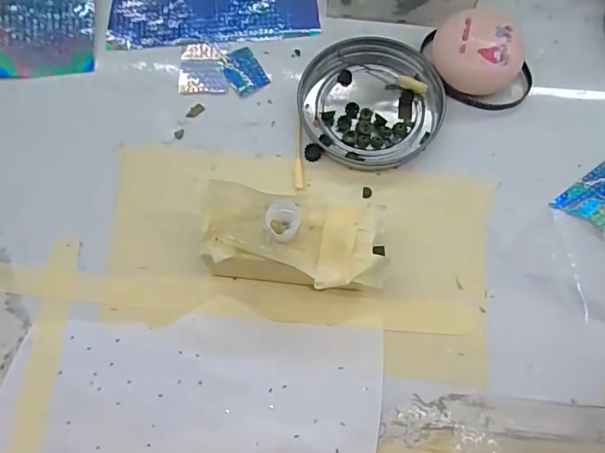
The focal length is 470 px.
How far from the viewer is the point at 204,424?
8.45 inches

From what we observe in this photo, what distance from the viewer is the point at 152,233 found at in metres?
0.254

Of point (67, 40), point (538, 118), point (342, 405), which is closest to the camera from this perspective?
point (342, 405)

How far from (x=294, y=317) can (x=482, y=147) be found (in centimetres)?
13.9

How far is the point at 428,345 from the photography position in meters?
0.224

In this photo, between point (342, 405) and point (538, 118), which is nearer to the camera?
point (342, 405)

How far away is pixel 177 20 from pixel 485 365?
26.4 cm

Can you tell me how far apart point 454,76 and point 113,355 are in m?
0.230

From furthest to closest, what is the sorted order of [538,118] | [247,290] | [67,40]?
[67,40], [538,118], [247,290]

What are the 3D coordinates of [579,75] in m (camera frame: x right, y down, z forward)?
(0.161, -0.086, 0.283)

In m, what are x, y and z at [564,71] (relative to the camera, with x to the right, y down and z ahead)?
(0.153, -0.088, 0.284)

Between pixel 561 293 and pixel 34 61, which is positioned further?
pixel 34 61

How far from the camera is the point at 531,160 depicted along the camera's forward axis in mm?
262

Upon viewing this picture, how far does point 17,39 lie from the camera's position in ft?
0.976

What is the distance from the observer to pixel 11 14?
303mm

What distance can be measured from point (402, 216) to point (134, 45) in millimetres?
188

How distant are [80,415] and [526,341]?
21.9 cm

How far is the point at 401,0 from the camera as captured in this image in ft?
0.958

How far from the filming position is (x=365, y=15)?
11.84 inches

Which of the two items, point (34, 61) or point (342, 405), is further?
point (34, 61)

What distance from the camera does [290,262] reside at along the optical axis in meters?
0.210

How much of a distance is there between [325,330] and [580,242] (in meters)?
0.138

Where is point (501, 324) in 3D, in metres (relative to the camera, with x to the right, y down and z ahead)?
(0.100, 0.050, 0.227)
